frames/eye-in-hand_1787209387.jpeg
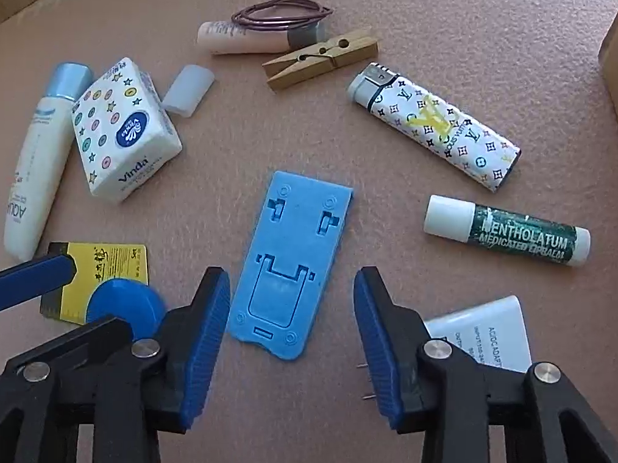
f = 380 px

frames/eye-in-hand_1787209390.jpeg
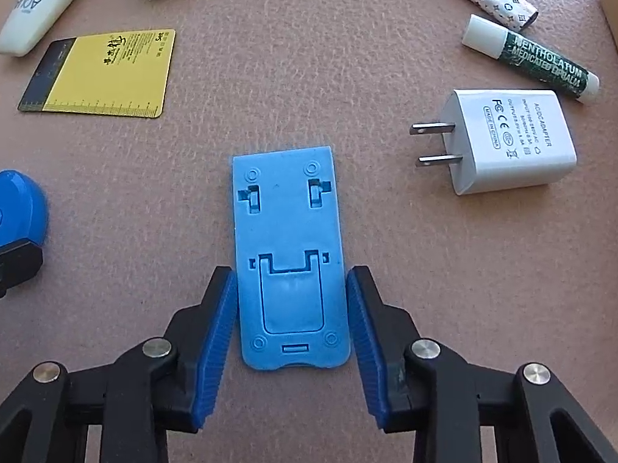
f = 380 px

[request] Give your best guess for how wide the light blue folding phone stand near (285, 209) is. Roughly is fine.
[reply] 37 millimeters
